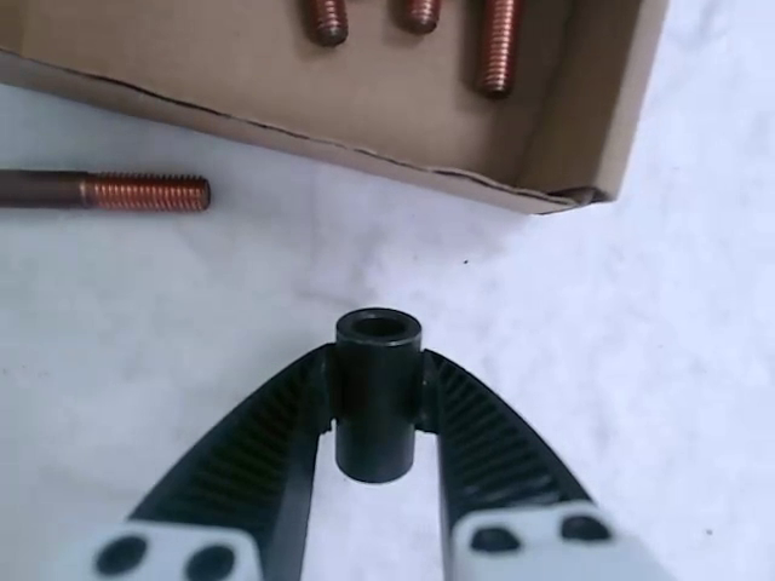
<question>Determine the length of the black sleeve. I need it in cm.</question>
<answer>approximately 4.1 cm</answer>
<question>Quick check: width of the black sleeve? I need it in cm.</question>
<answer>approximately 2.1 cm</answer>
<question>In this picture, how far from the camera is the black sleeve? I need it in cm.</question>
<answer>approximately 12.2 cm</answer>
